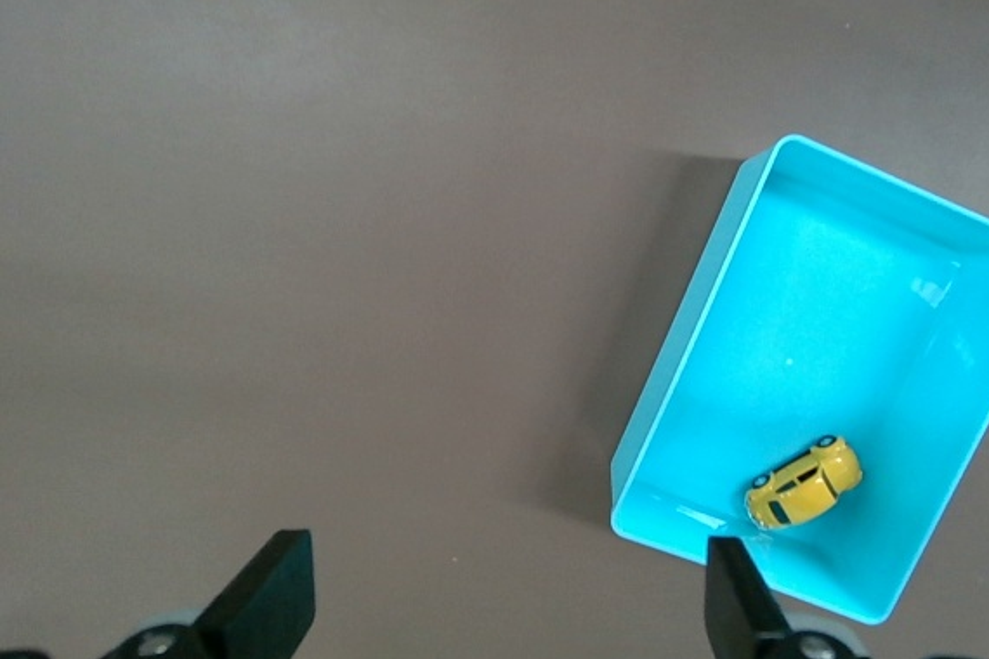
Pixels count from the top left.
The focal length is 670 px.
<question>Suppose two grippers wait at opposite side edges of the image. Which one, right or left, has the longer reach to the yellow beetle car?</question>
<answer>left</answer>
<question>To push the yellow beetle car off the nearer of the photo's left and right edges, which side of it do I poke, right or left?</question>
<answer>left</answer>
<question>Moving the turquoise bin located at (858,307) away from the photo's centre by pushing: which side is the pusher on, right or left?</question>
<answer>left</answer>
